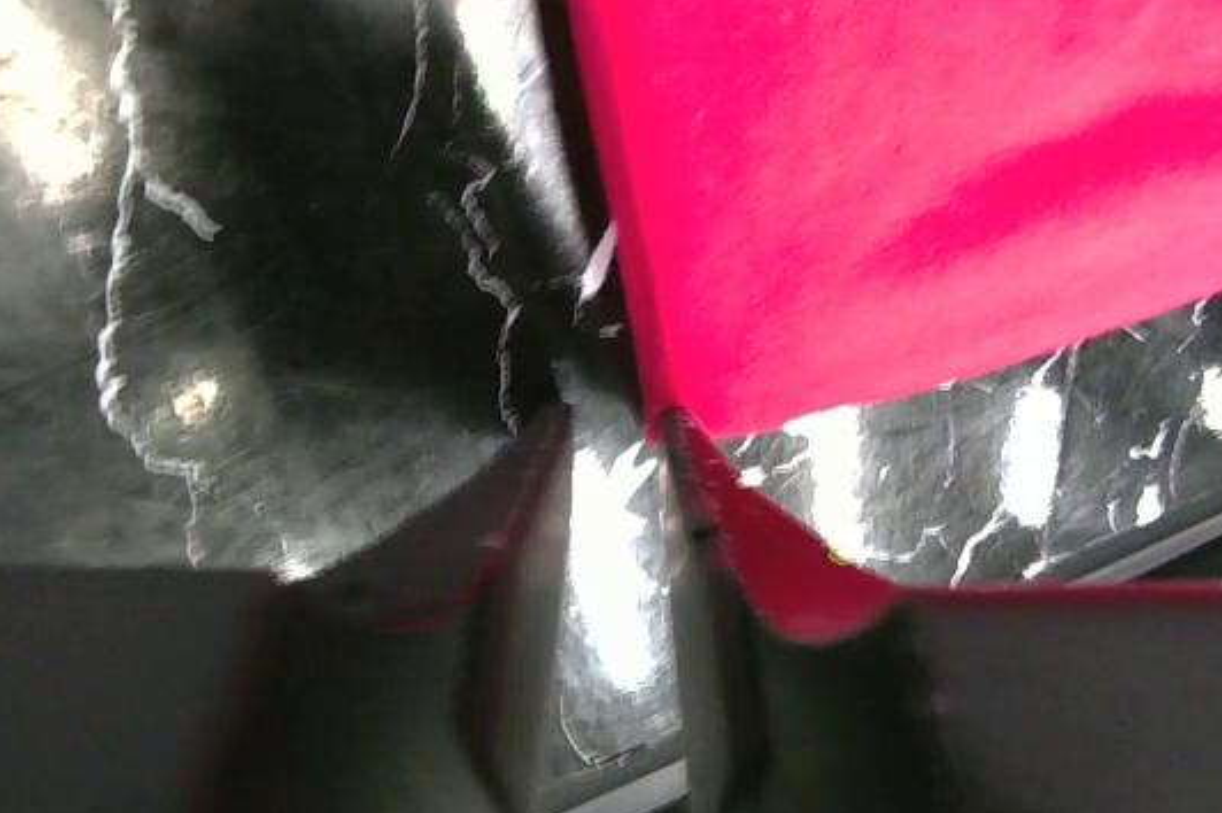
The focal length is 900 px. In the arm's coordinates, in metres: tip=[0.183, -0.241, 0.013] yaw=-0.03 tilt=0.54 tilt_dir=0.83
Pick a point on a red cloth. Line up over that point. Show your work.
Red cloth: at (968, 47)
Where the gripper would land: (598, 417)
Offset right in the picture ≈ 0.058 m
Offset up in the picture ≈ 0.060 m
Picture right, in the arm's axes = (cos(yaw), sin(yaw)) = (cos(-0.03), sin(-0.03)) = (1.000, -0.030)
Picture up, in the arm's axes = (-sin(yaw), cos(yaw)) = (0.030, 1.000)
Move = offset right · picture right + offset up · picture up = 0.058 · (1.000, -0.030) + 0.060 · (0.030, 1.000) = (0.060, 0.058) m
Goal = tip + move = (0.183, -0.241) + (0.060, 0.058) = (0.243, -0.183) m
Length of the move = √(0.060² + 0.058²) = 0.083 m
Already lined up (within 0.02 m)? 0.083 ≥ 0.02, so no
